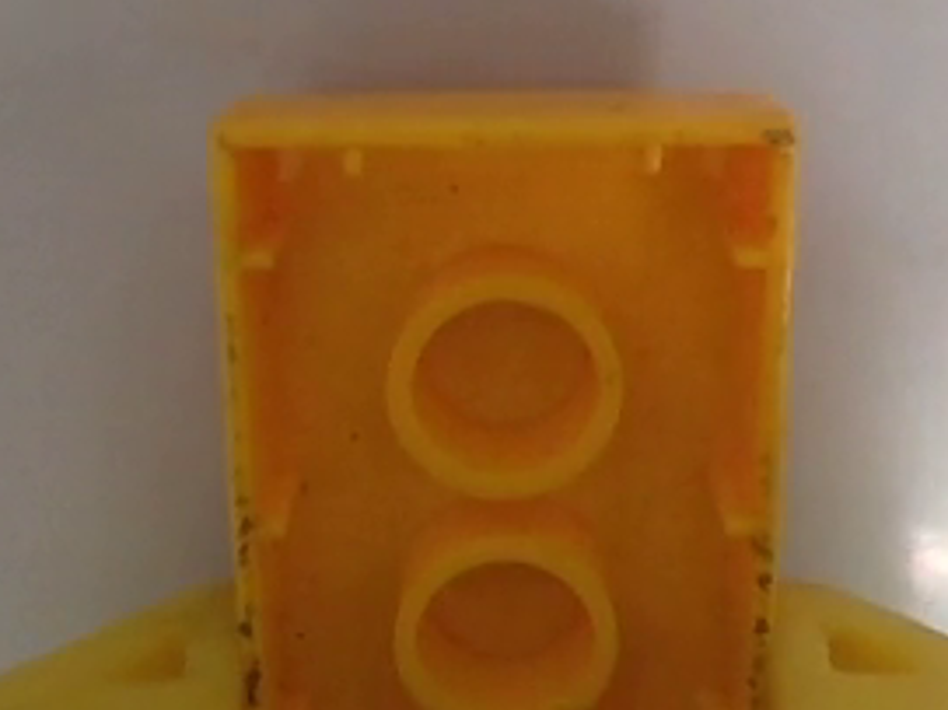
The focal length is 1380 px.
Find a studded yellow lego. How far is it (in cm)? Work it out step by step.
Position in the image: (505, 313)
Opposite edges: (239, 547), (774, 547)
Span in pixels = 774 - 239 = 535 px
True span ≈ 3.0 cm
Distance = focal length · true span / span in pixels = 1380 · 3.0 / 535 = 7.7 cm
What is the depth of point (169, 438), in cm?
9.5
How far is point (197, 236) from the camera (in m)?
0.09
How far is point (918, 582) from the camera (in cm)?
9.8
